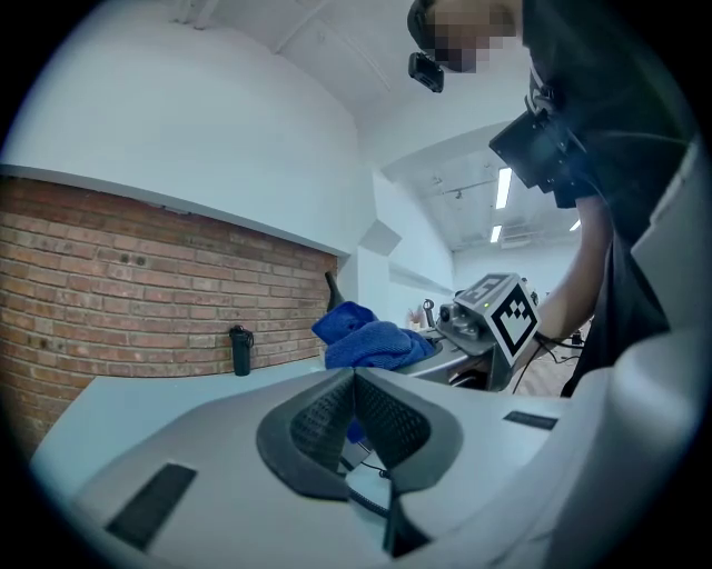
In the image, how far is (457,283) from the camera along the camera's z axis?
185.98 inches

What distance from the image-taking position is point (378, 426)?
3.04 inches

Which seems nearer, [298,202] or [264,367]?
[264,367]

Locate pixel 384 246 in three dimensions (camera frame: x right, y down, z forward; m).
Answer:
(0.225, -0.292, 1.301)

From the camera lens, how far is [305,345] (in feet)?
3.051

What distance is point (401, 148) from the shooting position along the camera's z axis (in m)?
1.073

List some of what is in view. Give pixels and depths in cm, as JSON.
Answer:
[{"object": "cloth", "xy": [366, 339], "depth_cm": 14.1}]

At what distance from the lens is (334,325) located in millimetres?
174

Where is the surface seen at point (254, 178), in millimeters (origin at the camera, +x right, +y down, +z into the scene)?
(-461, -475, 620)

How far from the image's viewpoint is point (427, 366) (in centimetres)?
12.5

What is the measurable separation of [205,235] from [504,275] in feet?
3.102

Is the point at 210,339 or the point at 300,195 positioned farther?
the point at 300,195

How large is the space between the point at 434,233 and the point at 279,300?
3.337 metres

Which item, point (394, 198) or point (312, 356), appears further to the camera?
point (394, 198)

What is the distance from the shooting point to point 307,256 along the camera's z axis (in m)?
1.020

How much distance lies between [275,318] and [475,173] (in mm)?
3213

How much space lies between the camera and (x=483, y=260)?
433.0 centimetres

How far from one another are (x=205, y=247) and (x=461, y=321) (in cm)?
88.9
